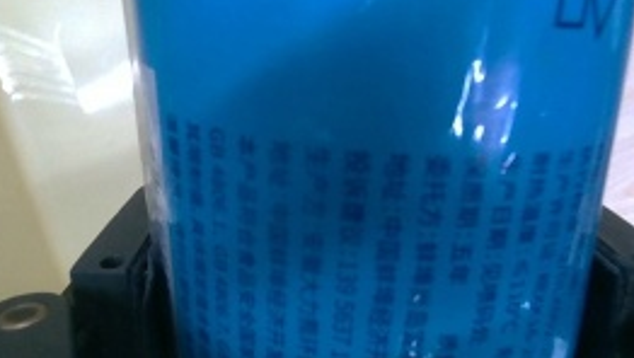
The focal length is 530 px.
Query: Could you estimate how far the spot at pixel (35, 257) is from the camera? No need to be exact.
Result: 10 inches.
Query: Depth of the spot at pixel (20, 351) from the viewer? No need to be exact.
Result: 2 inches.
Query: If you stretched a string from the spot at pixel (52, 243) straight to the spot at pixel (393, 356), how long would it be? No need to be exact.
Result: 11 inches.
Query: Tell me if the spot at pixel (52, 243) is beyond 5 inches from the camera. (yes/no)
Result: Yes.
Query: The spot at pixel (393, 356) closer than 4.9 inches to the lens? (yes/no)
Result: Yes.
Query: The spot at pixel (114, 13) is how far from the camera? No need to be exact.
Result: 11 inches.
